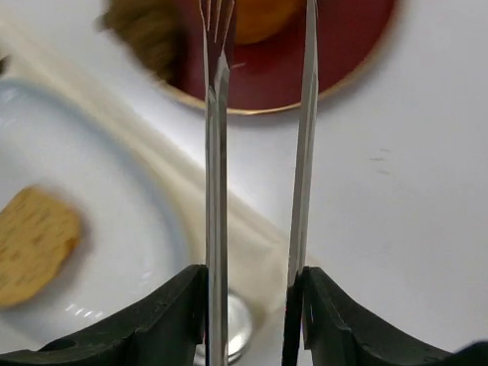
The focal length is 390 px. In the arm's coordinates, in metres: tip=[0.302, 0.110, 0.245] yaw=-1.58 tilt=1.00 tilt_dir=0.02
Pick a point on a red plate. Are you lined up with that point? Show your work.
Red plate: at (356, 18)
Going straight down, the gripper lands at: (274, 276)
Gap right in the picture ≈ 0.082 m
Gap up in the picture ≈ 0.260 m
Picture right, in the arm's axes = (cos(yaw), sin(yaw)) = (cos(-1.58), sin(-1.58)) = (-0.009, -1.000)
Picture up, in the arm's axes = (-sin(yaw), cos(yaw)) = (1.000, -0.009)
Move = gap right * picture right + gap up * picture up = 0.082 * (-0.009, -1.000) + 0.260 * (1.000, -0.009) = (0.259, -0.084) m
Goal = tip + move = (0.302, 0.110) + (0.259, -0.084) = (0.561, 0.026) m
Length of the move = sqrt(0.259^2 + (-0.084)^2) = 0.272 m
Lined up (within 0.02 m)? 0.272 >= 0.02, so no
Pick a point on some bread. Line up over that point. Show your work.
Bread: at (20, 253)
Going straight down, the gripper lands at: (274, 276)
Gap right in the picture ≈ -0.229 m
Gap up in the picture ≈ 0.018 m
Picture right, in the arm's axes = (cos(yaw), sin(yaw)) = (cos(-1.58), sin(-1.58)) = (-0.009, -1.000)
Picture up, in the arm's axes = (-sin(yaw), cos(yaw)) = (1.000, -0.009)
Move = gap right * picture right + gap up * picture up = -0.229 * (-0.009, -1.000) + 0.018 * (1.000, -0.009) = (0.020, 0.229) m
Goal = tip + move = (0.302, 0.110) + (0.020, 0.229) = (0.322, 0.339) m
Length of the move = sqrt(0.020^2 + 0.229^2) = 0.230 m
Lined up already (within 0.02 m)? 0.230 >= 0.02, so no
